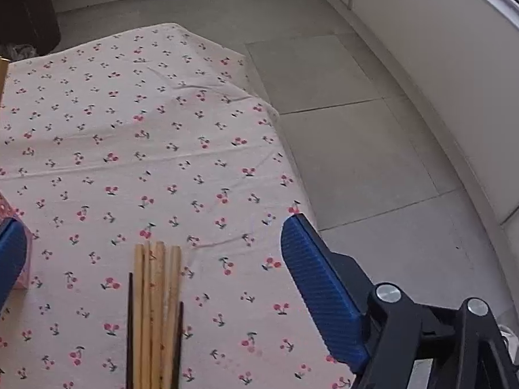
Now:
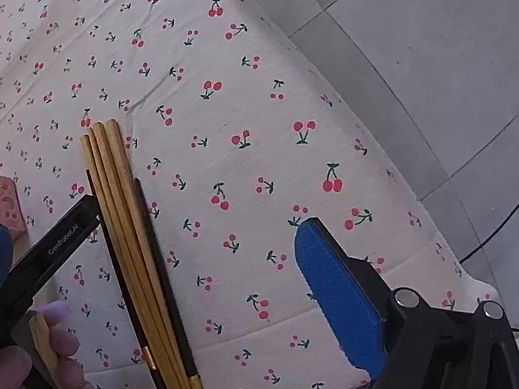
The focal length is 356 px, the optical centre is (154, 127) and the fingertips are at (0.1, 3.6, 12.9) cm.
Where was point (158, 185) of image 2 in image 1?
[199, 315]
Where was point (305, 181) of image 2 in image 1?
[316, 351]
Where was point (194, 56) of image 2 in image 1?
[267, 235]
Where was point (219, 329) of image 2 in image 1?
out of view
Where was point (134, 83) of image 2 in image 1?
[208, 228]
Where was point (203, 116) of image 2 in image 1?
[257, 280]
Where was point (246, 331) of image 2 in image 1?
out of view
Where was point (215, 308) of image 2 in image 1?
out of view
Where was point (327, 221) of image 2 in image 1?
[321, 380]
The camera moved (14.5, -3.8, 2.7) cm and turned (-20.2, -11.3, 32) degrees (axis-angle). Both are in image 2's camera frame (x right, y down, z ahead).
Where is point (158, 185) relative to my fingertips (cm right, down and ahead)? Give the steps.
Match in image 1: (199, 315)
Lens distortion: too large to triangulate
Depth ≈ 26.4 cm
Right of the camera = (x - centre x) * depth / focal length = (158 - 154) * 26.4 / 356 = 0.3 cm
Down from the camera = (y - centre y) * depth / focal length = (185 - 127) * 26.4 / 356 = 4.3 cm
Offset = (right, down, depth) - fingertips = (0.3, 4.3, 26.4) - (0.1, 3.6, 12.9) = (0.2, 0.7, 13.5) cm
Between the fingers? no
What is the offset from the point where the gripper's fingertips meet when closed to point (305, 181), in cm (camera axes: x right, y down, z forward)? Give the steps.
Match in image 1: (316, 351)
Lens distortion: too large to triangulate
Depth ≈ 20.2 cm
Right of the camera ≈ 9.2 cm
Down from the camera ≈ 3.3 cm
Offset = (right, down, depth) - fingertips = (9.2, 3.3, 20.2) - (0.1, 3.6, 12.9) = (9.1, -0.3, 7.3) cm
Between the fingers? no
